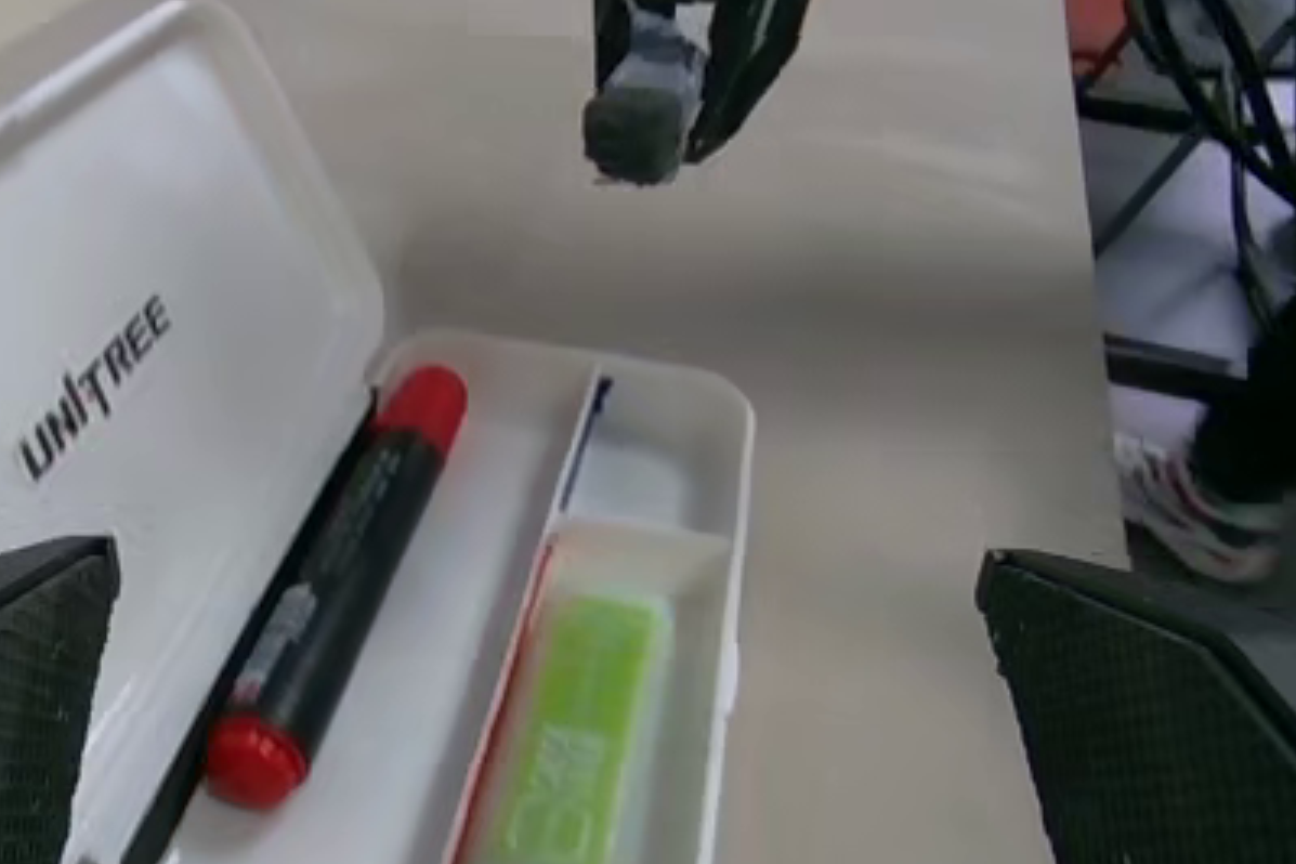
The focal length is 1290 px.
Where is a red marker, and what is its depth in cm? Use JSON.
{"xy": [297, 667], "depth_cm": 22.0}
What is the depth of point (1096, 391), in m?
0.324
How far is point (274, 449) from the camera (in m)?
0.264
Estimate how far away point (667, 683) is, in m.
0.229
